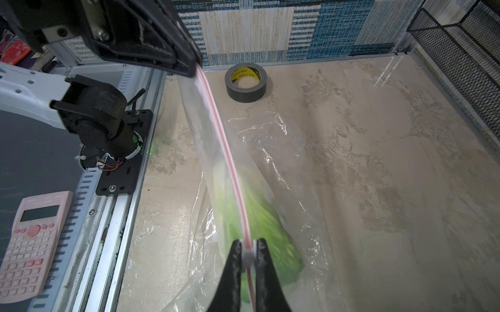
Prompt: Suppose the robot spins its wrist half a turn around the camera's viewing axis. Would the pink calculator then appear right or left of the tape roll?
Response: Right.

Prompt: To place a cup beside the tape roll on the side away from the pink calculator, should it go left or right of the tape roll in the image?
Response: Right.

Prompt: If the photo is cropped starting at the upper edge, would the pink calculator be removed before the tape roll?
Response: No.

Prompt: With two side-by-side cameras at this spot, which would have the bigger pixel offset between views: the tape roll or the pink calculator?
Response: The pink calculator.

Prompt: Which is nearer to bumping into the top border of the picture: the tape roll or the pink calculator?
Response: The tape roll.

